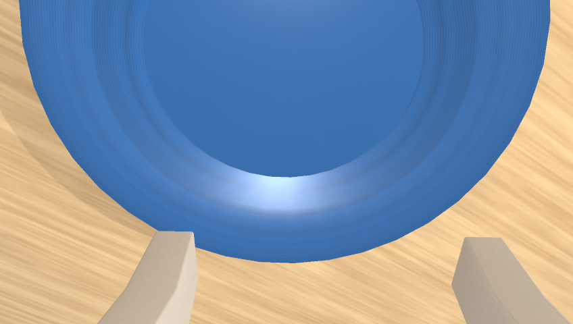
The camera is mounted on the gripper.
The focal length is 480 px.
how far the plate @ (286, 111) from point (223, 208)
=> 0.070 meters
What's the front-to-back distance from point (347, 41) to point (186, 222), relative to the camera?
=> 0.044 meters
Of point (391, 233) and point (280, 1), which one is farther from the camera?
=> point (391, 233)
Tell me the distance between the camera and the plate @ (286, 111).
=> 0.253 meters
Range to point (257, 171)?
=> 0.274 meters
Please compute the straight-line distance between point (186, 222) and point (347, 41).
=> 0.136 meters
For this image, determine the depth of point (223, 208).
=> 0.278 meters
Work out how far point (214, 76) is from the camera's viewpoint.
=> 0.243 meters
